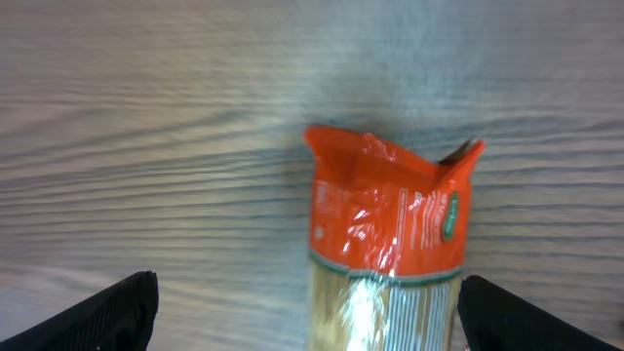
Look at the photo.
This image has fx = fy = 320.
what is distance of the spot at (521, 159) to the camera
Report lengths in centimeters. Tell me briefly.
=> 16.5cm from the camera.
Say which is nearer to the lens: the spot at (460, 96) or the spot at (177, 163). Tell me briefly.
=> Going with the spot at (460, 96).
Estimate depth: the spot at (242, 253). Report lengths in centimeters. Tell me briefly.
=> 20.4cm.
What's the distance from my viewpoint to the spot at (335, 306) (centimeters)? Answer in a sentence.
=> Its depth is about 16.4cm.
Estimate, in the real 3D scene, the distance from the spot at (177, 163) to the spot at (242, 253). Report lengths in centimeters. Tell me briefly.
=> Best guess: 7.1cm.
